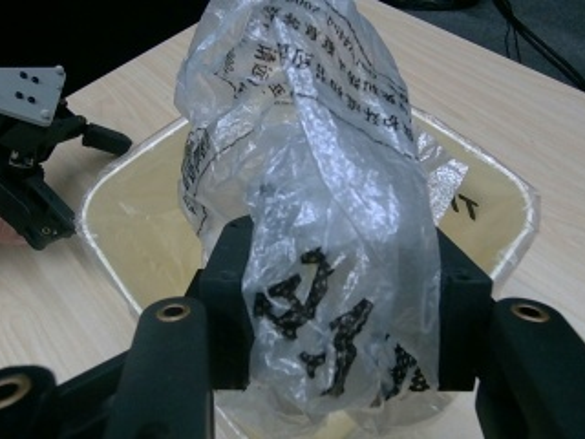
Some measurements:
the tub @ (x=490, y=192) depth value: 18.6 centimeters
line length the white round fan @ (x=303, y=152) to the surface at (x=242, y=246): not in the image
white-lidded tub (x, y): no white-lidded tub visible
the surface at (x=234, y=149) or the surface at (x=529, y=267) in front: the surface at (x=234, y=149)
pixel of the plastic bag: (x=317, y=192)
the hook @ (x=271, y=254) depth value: not found
